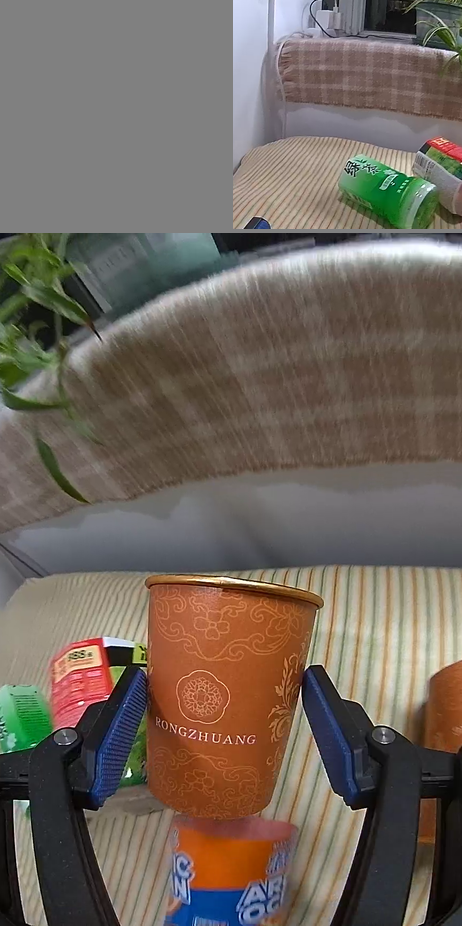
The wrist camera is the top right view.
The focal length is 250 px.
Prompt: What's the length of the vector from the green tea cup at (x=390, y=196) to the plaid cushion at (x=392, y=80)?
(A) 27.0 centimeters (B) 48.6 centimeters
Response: A

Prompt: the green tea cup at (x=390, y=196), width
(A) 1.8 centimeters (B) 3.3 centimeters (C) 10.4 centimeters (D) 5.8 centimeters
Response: D

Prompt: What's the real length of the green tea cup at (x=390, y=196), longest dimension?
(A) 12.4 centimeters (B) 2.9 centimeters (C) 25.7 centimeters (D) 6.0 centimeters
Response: A

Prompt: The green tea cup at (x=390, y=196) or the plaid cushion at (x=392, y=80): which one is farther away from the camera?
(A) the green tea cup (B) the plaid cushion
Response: B

